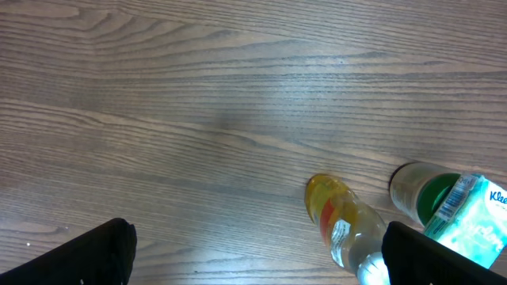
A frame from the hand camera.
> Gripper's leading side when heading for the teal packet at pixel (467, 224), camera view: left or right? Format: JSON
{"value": "right"}
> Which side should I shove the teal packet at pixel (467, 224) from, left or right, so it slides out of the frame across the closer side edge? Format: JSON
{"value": "left"}
